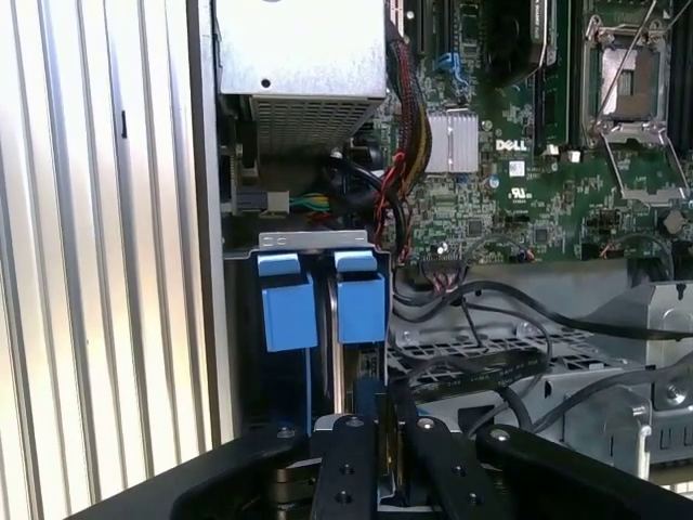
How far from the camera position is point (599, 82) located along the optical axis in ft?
1.110

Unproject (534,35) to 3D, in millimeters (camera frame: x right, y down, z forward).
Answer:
(113, -138, 254)

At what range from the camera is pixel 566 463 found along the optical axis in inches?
3.65

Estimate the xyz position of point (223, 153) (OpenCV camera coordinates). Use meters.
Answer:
(-0.050, -0.046, 0.176)

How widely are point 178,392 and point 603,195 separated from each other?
0.375m

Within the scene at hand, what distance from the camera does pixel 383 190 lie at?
242 mm

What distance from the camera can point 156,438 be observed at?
0.322 meters

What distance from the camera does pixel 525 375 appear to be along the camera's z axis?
266mm

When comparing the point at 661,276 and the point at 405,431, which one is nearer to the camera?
the point at 405,431

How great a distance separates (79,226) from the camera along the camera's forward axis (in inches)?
11.77

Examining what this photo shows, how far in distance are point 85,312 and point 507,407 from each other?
293 mm

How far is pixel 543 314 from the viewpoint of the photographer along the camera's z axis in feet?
1.142

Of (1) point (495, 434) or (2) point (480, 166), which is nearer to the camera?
(1) point (495, 434)

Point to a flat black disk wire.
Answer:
(470, 368)

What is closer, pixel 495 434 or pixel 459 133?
pixel 495 434

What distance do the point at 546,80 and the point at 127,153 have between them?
0.312 meters

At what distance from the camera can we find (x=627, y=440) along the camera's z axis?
0.217 meters

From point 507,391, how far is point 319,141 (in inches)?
7.29
